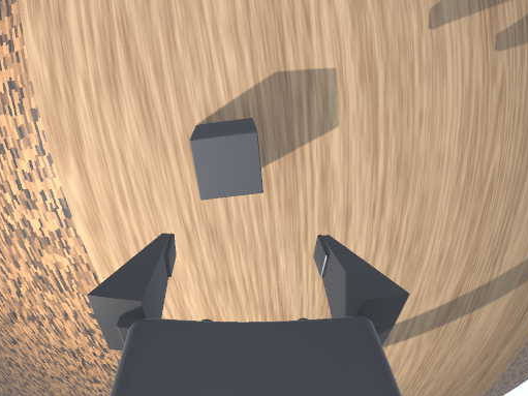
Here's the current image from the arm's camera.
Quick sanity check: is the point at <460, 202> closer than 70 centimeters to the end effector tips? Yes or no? yes
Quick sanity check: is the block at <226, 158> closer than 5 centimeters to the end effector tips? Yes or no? no
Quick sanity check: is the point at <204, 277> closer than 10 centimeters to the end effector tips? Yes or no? no
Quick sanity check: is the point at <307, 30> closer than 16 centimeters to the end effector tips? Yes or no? no
